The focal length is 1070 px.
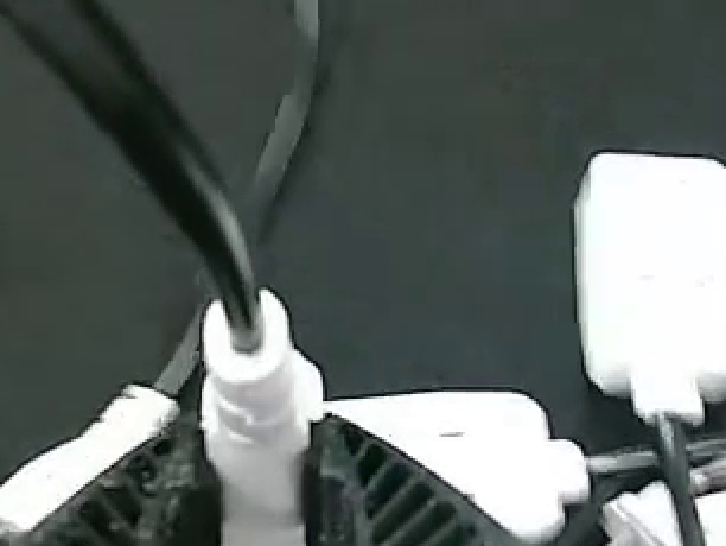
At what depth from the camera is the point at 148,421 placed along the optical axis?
0.207m

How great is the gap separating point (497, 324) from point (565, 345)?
0.015 metres

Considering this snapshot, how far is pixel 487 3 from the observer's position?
271 millimetres

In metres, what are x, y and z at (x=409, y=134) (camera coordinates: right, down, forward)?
(0.011, -0.032, 0.252)

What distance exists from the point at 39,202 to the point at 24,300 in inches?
0.97

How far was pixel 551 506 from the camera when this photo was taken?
7.49 inches

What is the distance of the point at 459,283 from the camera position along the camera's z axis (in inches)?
9.16

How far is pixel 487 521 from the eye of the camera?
10.9 cm

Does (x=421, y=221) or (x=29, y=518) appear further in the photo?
(x=421, y=221)

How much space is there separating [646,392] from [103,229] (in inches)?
4.74

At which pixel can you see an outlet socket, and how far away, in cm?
(665,274), 21.1 cm

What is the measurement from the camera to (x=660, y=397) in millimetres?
200

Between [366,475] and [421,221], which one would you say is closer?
[366,475]

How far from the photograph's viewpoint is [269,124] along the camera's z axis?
25.3cm

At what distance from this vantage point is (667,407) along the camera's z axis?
20.0 centimetres

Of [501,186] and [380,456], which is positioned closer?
[380,456]

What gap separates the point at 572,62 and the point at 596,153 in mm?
27

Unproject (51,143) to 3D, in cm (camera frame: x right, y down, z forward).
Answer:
(-7.2, -3.0, 24.9)
